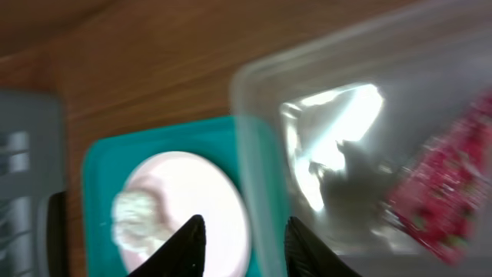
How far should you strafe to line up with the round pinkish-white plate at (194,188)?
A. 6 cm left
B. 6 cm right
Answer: A
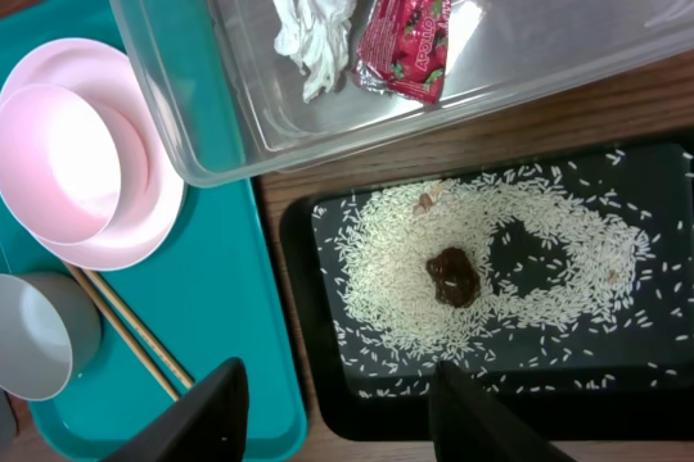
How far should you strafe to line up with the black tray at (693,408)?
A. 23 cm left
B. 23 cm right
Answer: B
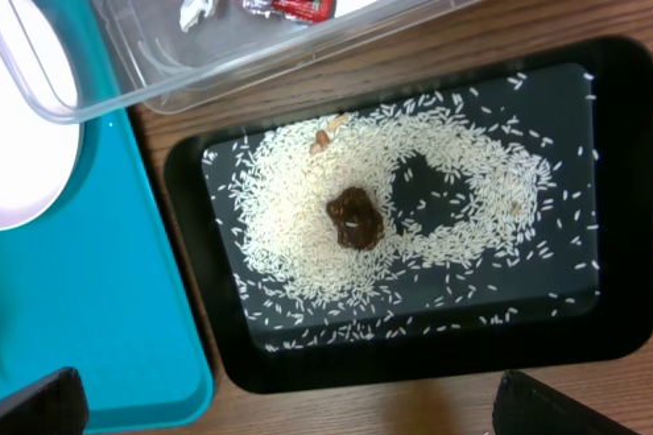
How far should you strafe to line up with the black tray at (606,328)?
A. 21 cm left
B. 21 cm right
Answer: B
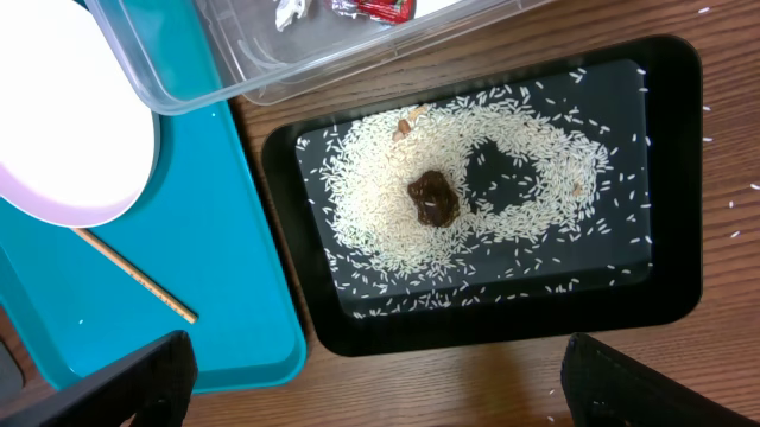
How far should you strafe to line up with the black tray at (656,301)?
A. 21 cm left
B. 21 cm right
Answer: B
